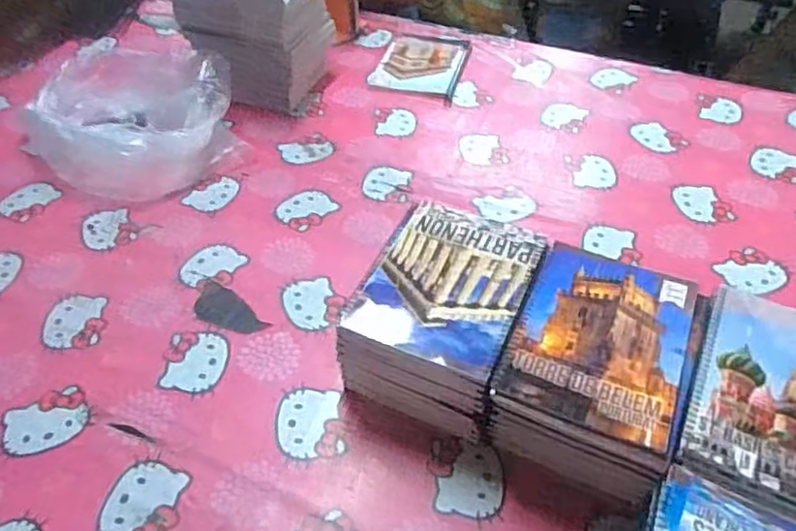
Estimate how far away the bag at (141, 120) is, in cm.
100.6
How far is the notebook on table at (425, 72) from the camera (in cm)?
121.7
